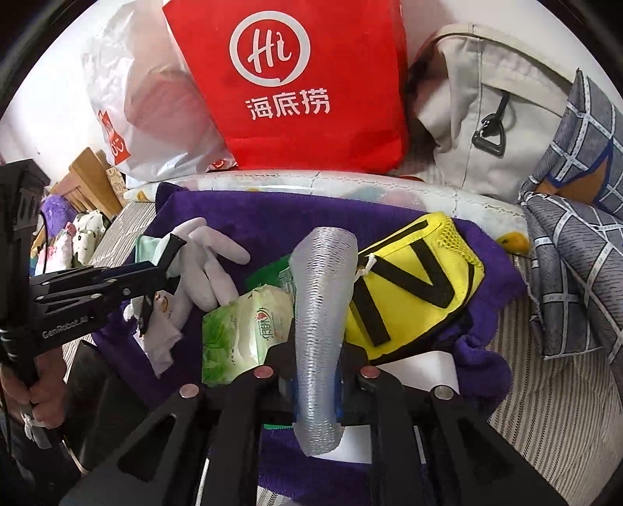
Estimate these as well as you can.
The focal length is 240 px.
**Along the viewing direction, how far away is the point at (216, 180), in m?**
The depth is 0.243 m.

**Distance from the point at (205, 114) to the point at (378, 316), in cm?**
Around 34.1 cm, point to point.

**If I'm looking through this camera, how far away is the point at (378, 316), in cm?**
About 13.6 cm from the camera.

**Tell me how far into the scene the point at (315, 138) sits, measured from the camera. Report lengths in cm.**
Somewhere near 22.8 cm.

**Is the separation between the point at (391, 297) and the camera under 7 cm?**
No.

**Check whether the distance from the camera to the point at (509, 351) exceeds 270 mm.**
No.

